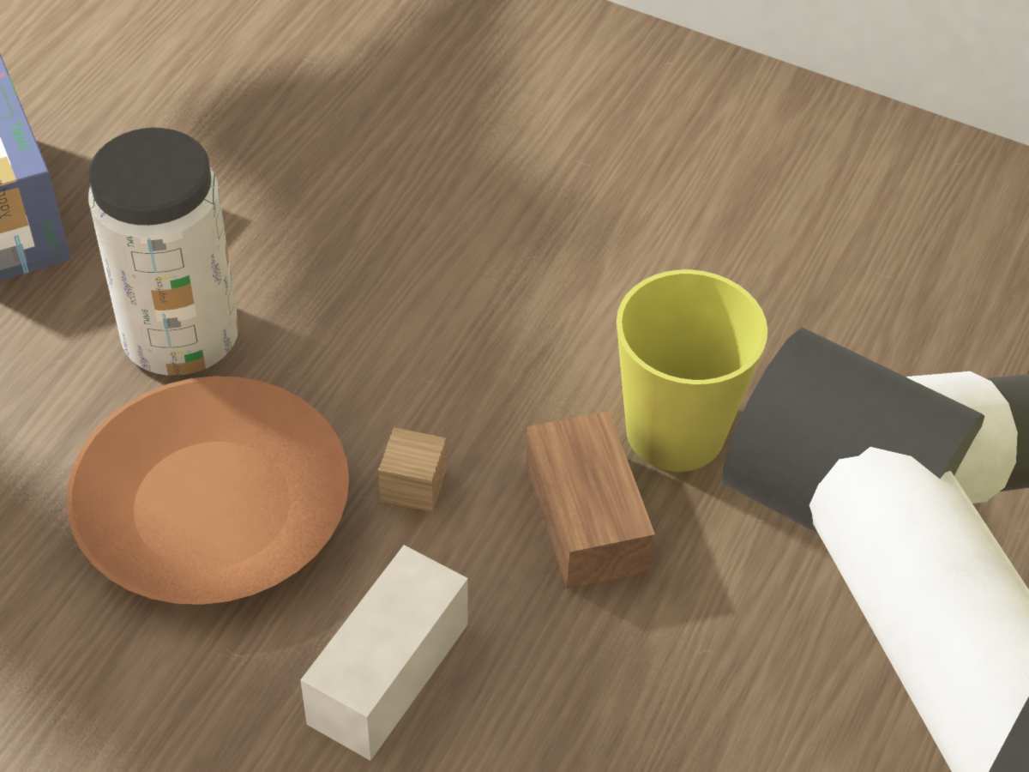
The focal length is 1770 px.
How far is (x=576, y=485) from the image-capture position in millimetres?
1004

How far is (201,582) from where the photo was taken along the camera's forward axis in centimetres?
98.9

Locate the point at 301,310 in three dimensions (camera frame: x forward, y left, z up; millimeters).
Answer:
(1131, 136, 48)

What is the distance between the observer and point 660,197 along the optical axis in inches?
47.32

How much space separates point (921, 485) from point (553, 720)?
30.6 centimetres

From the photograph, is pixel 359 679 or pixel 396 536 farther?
pixel 396 536

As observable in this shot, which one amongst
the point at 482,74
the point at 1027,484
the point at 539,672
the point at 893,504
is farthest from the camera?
the point at 482,74

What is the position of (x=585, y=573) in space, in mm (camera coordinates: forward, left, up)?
(997, -40, -105)

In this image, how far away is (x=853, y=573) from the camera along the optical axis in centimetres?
72.4

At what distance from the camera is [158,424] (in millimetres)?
1054

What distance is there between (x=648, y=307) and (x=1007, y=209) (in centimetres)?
31.6

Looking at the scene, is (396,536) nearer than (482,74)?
Yes

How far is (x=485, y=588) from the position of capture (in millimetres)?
1003

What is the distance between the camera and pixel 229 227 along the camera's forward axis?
1175 millimetres

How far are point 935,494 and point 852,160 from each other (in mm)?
553

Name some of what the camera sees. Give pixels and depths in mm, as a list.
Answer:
- block (589, 499): 997 mm
- cup (691, 346): 1063 mm

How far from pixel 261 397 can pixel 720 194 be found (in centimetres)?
35.4

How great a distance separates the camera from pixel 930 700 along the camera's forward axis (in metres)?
0.67
